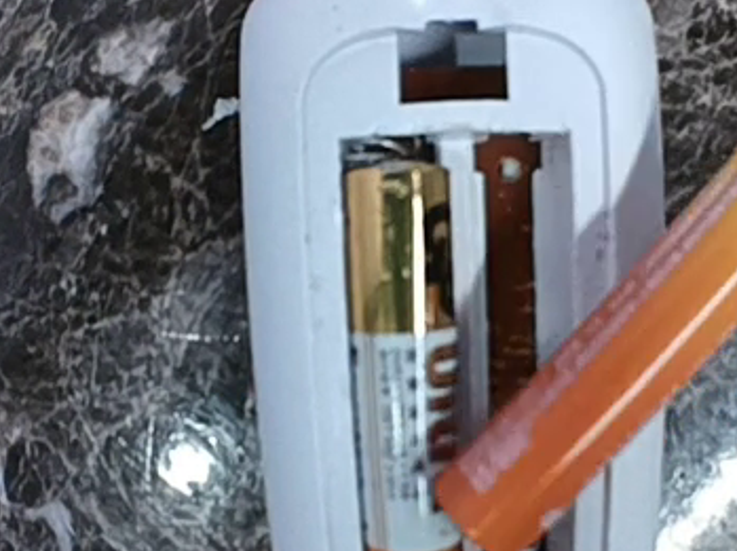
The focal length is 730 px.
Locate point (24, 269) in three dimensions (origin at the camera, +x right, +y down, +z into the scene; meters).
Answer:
(-0.047, -0.002, 0.091)

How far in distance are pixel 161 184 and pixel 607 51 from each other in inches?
2.16

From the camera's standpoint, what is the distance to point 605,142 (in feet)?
0.217

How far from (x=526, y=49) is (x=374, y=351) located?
0.105ft

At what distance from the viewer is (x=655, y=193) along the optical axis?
0.068m

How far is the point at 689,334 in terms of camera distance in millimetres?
57

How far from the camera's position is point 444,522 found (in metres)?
0.068

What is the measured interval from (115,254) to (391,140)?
0.138 feet

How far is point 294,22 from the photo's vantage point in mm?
69

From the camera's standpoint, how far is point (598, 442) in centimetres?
6.0

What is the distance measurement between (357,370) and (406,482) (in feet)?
0.038

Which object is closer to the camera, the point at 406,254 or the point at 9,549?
the point at 406,254

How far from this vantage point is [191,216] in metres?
0.089

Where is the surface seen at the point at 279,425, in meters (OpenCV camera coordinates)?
(-0.009, 0.015, 0.072)

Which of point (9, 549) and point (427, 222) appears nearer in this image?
point (427, 222)

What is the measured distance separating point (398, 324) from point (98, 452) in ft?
0.165

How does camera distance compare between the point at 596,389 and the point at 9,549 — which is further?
the point at 9,549

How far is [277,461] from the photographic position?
7.2cm

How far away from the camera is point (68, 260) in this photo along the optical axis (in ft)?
0.297

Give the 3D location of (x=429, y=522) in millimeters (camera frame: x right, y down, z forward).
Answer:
(6, 24, 68)
